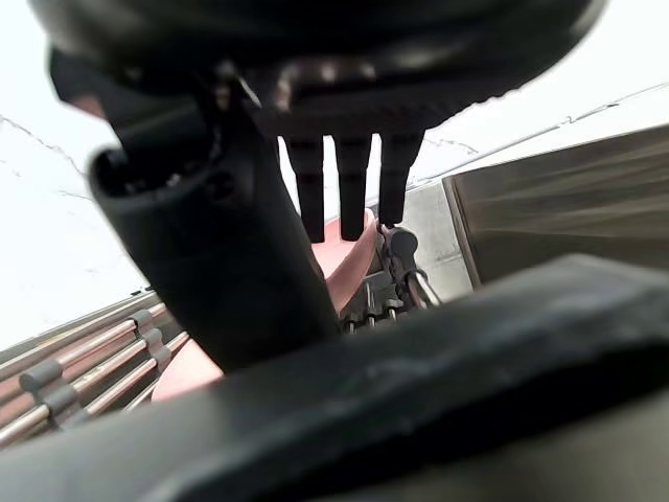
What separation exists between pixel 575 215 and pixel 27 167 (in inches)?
28.91

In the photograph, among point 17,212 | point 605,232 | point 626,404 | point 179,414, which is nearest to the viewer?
point 626,404

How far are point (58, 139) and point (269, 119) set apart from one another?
0.642m

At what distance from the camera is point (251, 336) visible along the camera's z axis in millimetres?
63

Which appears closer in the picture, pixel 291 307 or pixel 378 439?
pixel 378 439

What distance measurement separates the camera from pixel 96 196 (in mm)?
48

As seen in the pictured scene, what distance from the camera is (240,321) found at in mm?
61

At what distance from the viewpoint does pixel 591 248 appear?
0.498ft

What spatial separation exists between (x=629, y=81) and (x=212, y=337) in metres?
0.593

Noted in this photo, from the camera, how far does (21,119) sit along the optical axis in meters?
0.495

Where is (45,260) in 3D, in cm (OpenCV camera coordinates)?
(-50.0, 0.6, 52.6)

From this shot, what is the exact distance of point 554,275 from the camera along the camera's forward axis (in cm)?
4.6

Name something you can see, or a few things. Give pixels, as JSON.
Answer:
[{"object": "plate", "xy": [350, 256]}]

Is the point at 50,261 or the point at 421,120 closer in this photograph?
the point at 421,120

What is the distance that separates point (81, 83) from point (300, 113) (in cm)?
3.2

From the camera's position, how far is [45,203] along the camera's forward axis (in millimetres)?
512

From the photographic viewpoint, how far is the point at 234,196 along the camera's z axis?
51 millimetres

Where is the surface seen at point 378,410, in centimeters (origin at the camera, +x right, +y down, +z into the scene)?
(0.4, 1.6, 3.3)
